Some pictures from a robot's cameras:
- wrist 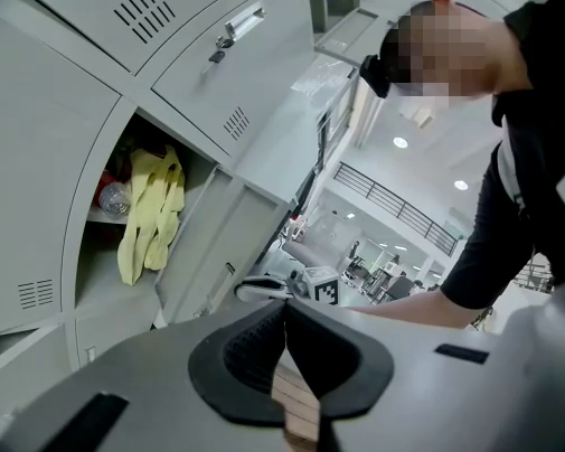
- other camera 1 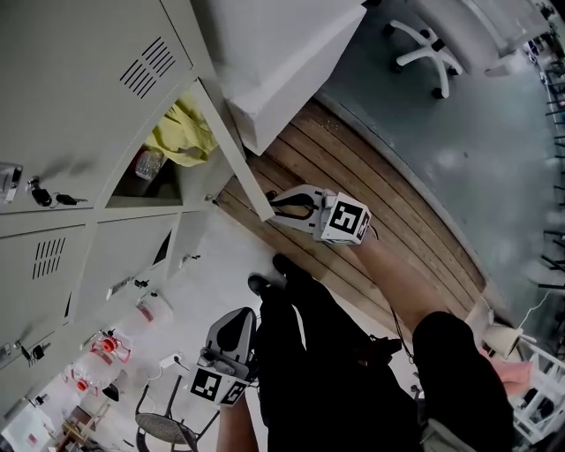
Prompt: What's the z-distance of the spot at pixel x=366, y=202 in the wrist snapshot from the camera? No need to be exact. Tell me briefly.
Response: 598 cm or so.

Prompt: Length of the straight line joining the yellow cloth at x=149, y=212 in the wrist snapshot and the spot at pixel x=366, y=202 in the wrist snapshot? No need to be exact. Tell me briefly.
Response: Looks like 670 cm.

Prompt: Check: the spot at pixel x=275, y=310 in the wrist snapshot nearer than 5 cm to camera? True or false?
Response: false

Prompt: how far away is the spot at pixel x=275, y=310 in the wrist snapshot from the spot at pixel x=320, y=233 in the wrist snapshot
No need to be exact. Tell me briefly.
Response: Around 159 cm, point to point.

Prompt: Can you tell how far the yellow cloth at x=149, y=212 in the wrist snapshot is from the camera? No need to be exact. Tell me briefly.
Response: Its depth is about 35 cm.

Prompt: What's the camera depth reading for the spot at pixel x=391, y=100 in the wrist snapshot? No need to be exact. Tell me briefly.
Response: Approximately 349 cm.

